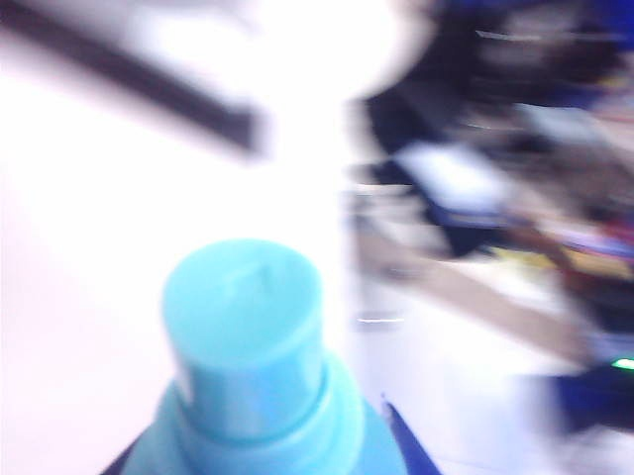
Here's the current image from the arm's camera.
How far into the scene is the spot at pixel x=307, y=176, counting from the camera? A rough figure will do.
389 mm
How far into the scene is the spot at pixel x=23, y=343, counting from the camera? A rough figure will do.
190 mm
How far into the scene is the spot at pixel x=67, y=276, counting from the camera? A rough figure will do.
218 mm
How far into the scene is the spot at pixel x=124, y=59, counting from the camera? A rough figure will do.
334 mm
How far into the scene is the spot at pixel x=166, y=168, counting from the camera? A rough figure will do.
298 mm
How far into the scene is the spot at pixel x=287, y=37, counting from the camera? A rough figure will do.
521 mm
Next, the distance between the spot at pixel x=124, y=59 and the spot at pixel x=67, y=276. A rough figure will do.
191 mm
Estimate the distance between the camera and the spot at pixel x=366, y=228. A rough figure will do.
397 mm
